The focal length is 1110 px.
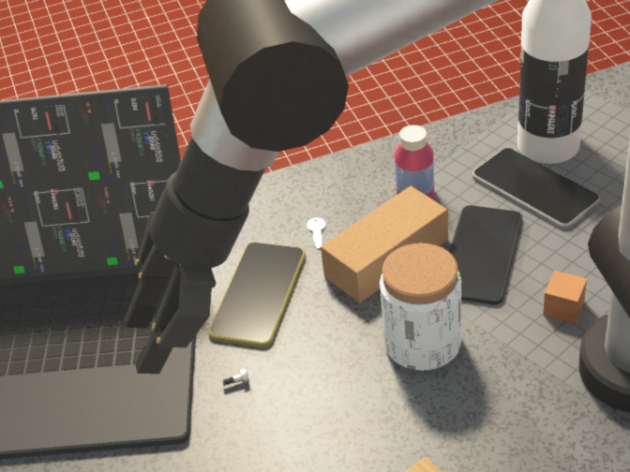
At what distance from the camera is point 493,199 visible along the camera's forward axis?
4.313 ft

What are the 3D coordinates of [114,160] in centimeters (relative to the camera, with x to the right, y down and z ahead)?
(-21.6, -8.1, 119.9)

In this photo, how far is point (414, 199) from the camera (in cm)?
125.7

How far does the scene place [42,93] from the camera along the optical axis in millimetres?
2672

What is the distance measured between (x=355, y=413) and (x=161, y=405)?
0.196 meters

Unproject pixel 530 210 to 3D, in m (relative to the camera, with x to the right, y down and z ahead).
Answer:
(0.250, -0.030, 1.291)

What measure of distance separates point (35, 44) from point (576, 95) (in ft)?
6.153

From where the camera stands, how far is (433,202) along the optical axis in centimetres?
125.0

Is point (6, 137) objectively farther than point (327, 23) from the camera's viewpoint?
Yes

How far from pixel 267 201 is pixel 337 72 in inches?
25.65

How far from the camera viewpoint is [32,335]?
1.209 meters

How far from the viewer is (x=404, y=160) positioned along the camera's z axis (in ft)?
4.191

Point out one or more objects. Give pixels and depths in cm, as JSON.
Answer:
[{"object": "phone", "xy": [536, 187], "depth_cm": 131.1}, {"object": "bolt", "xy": [237, 378], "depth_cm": 114.0}]

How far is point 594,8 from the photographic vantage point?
2713 mm

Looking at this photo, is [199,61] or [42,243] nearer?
[42,243]

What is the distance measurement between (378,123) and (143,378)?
141.2 cm

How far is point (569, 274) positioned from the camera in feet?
3.832
